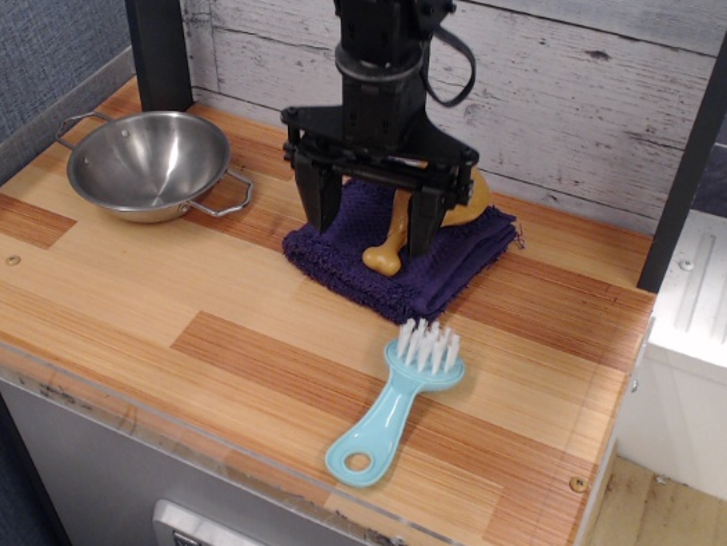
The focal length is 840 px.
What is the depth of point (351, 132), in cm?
40.7
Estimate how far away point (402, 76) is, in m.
0.372
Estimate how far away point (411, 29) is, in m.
0.368
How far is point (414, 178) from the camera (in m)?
0.420
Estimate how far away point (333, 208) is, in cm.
46.8
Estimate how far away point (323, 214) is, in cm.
45.4
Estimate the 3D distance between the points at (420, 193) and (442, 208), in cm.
1.4
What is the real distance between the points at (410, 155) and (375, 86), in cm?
4.4
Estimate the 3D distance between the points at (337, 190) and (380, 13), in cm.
12.8
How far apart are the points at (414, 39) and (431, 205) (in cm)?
8.3
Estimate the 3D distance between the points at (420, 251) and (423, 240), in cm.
0.9
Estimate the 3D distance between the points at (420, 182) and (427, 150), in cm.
2.0
